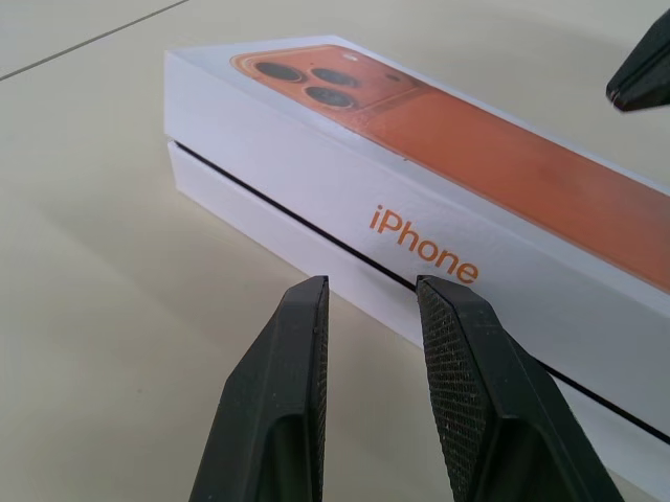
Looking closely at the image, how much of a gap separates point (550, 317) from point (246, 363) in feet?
0.217

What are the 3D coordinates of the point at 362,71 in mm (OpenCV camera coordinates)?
(10, -66, 150)

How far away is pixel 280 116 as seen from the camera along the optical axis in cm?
10.5

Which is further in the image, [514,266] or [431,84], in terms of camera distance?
[431,84]

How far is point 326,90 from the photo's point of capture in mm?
124

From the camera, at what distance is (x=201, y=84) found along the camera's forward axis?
0.115 m

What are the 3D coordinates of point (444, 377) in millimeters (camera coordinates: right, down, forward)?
(21, 24, 78)

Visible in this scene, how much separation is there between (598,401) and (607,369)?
0.010 metres

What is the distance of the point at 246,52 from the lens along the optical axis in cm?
13.3

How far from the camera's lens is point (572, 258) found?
86mm

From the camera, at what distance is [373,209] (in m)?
0.102

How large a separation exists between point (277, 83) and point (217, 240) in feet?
0.178

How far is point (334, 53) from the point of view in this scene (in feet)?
0.519

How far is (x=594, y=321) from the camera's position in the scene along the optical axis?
0.087m

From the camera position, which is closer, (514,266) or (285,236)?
(514,266)

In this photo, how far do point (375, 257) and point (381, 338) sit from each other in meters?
0.028

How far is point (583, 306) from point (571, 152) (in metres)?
0.079

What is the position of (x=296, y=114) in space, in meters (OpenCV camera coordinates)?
(-0.010, -0.035, 0.106)

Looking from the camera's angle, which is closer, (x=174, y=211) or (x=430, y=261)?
(x=430, y=261)

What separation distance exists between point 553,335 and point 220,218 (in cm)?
10.7

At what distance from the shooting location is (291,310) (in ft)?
0.256
